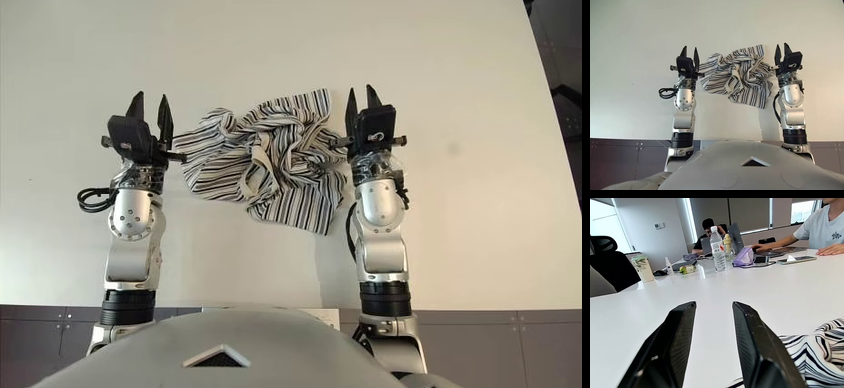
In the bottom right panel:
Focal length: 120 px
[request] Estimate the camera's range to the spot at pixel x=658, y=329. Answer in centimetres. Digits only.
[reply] 6.3
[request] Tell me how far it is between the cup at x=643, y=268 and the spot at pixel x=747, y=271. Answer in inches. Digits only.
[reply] 24.2
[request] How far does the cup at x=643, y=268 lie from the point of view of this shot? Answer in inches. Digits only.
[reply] 28.7
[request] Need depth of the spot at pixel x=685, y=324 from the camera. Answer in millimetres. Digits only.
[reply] 72
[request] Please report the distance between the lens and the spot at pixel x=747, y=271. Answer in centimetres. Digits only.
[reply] 60.3
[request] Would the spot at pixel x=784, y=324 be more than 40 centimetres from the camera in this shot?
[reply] no
